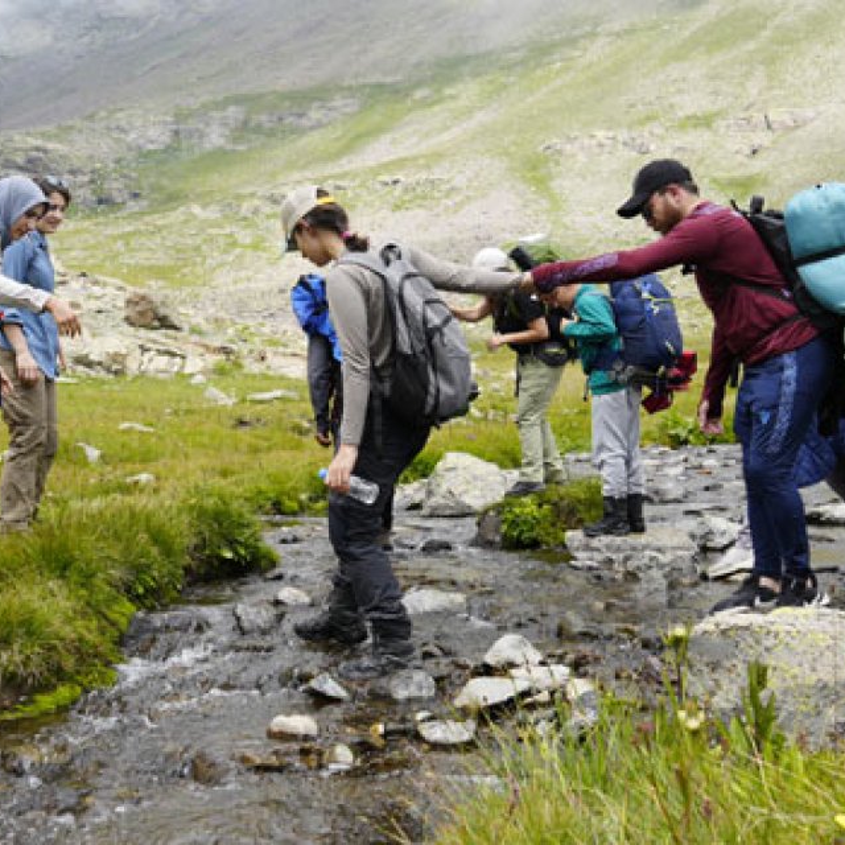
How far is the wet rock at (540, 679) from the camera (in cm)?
561.1
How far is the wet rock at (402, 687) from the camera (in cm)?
579.7
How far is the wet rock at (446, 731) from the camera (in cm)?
500.0
